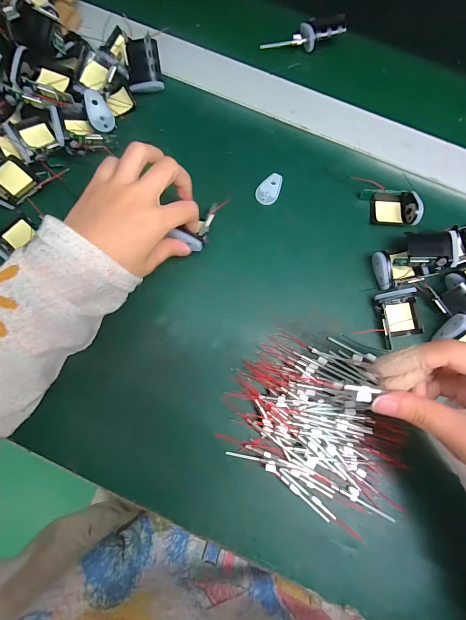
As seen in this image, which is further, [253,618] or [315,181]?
[315,181]

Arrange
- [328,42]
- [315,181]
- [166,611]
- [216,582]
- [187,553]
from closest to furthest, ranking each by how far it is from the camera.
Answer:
[166,611] < [216,582] < [187,553] < [315,181] < [328,42]

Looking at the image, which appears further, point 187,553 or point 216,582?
point 187,553

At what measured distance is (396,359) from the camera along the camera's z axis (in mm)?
194

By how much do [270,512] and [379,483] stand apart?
9.6 cm

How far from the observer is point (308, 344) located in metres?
0.306

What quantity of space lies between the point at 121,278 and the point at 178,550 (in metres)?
0.234

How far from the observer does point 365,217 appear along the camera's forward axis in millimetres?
333

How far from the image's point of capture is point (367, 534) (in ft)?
0.891

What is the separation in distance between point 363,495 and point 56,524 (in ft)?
0.905

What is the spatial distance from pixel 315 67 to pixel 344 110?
0.093 metres

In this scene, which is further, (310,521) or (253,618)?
(310,521)

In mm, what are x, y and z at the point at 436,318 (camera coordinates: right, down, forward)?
(191, 8, 307)

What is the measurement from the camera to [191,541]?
0.947 ft

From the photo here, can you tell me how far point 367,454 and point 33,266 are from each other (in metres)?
0.295

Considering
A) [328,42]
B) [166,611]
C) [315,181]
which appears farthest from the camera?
[328,42]

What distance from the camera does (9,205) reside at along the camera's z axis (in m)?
0.321

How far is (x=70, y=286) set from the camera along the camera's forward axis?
21.8cm

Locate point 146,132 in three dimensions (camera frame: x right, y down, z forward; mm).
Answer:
(-89, -182, 334)

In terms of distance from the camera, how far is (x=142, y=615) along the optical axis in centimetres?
20.6

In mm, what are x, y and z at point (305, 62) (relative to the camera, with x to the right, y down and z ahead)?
(88, -298, 392)

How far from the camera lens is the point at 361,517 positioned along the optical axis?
27.4cm

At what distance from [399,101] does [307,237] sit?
21.5 cm
